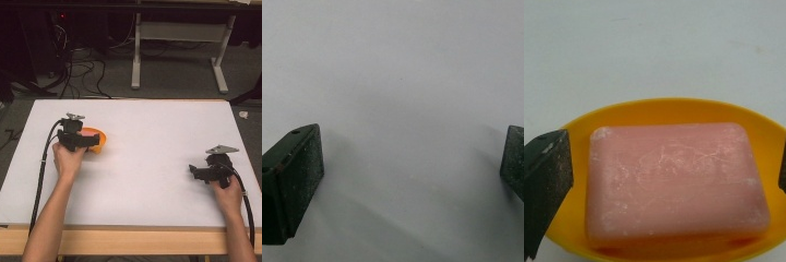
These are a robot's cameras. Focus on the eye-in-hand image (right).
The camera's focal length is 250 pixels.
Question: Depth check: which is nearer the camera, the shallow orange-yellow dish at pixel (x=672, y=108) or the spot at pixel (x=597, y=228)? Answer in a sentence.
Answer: Of the spot at pixel (x=597, y=228) and the shallow orange-yellow dish at pixel (x=672, y=108), the one nearer the lens is the spot at pixel (x=597, y=228).

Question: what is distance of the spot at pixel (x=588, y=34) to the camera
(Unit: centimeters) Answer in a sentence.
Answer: Along the camera's viewing axis, the spot at pixel (x=588, y=34) is 22.7 centimeters out.

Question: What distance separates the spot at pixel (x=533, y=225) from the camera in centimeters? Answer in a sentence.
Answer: The distance from the camera to the spot at pixel (x=533, y=225) is 6.9 centimeters.

